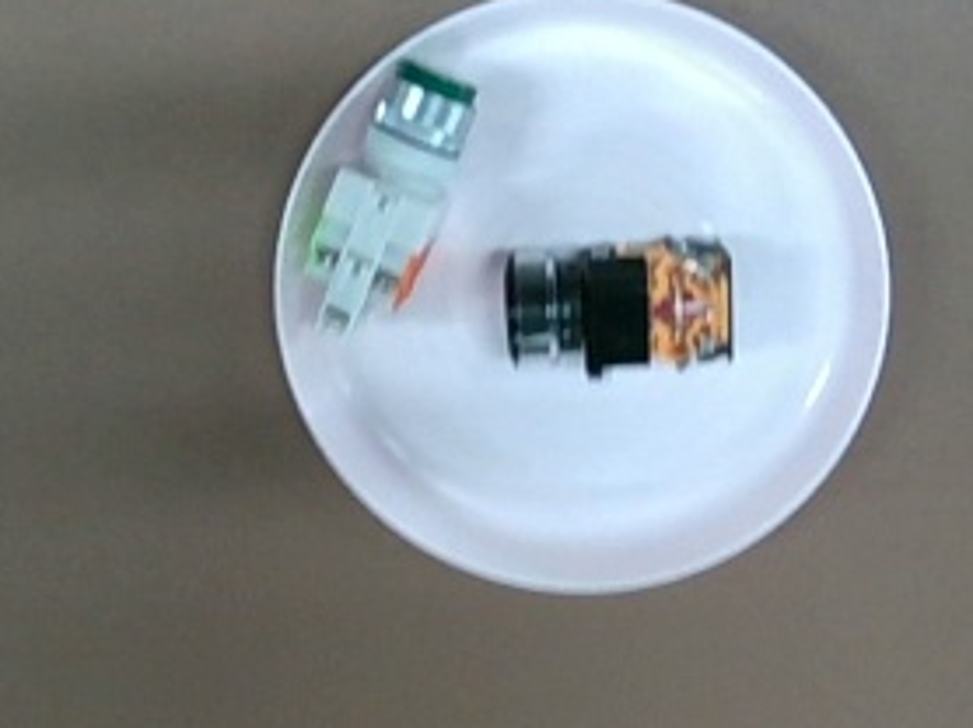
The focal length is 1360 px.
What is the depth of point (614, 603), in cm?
44.8
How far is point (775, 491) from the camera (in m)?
0.427
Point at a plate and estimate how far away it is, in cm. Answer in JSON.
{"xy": [635, 117], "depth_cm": 40.8}
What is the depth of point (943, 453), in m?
0.434
